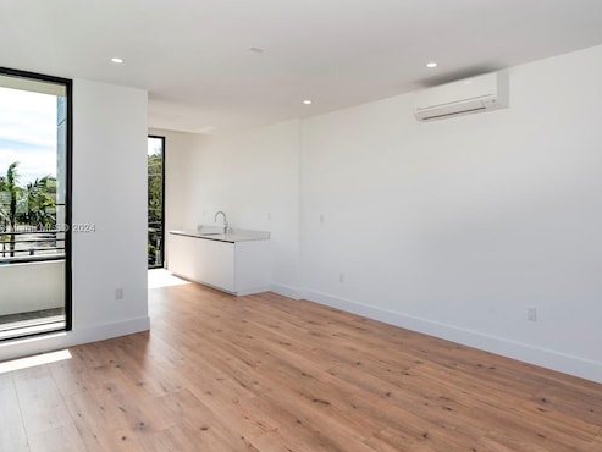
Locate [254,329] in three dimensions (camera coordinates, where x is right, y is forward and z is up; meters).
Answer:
(-0.51, 4.57, -1.15)

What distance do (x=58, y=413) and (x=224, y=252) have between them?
3624mm

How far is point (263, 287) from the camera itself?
6423 mm

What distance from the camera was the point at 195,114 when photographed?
5.76m

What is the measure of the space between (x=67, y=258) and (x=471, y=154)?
4.12 metres

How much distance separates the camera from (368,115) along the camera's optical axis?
4.97 m

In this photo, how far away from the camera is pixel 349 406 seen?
2819mm

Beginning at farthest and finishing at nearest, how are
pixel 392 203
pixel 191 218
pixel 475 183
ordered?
1. pixel 191 218
2. pixel 392 203
3. pixel 475 183

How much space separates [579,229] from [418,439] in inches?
83.9

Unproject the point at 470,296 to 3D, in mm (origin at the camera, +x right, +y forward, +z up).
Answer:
(1685, 3915, -695)

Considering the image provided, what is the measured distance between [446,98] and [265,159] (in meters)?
3.42

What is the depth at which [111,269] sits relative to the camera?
175 inches

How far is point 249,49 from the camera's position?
3231mm

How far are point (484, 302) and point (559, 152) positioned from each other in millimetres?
1513

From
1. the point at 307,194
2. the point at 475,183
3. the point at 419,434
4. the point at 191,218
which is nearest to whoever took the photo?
the point at 419,434

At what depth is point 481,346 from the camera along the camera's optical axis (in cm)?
380

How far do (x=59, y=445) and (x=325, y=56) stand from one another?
10.6ft

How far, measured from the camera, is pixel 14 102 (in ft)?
13.2

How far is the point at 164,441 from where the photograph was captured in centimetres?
245

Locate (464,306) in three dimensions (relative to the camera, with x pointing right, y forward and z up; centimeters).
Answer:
(165, 397, -80)

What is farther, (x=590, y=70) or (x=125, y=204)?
(x=125, y=204)

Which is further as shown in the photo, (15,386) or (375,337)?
(375,337)
